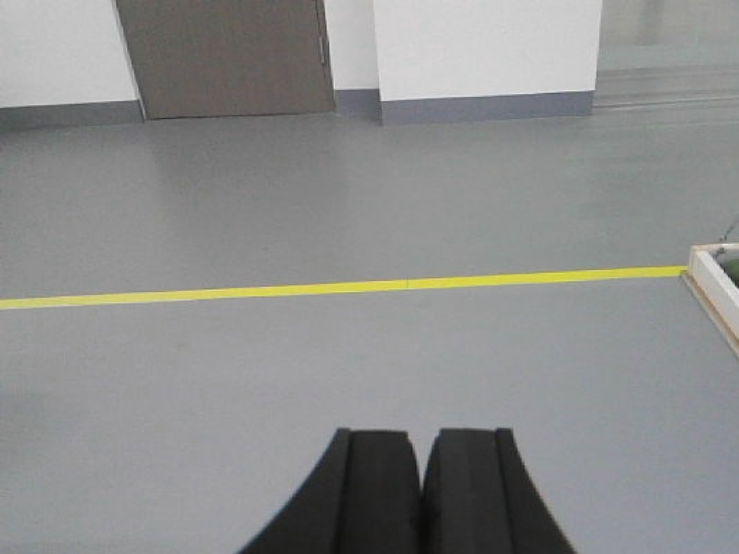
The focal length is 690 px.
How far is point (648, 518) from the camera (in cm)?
119.2
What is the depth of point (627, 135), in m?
2.860
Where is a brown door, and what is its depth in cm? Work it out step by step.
Position in the image: (229, 54)
Opposite edges: (131, 60), (329, 53)
Size in the image = sqrt((329 - 131)**2 + (60 - 53)**2) = 198 px
Actual size ~ 91.7 cm
Depth = focal length * actual size / size in the image = 690 * 91.7 / 198 = 319.6 cm
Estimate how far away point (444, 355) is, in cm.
162.5
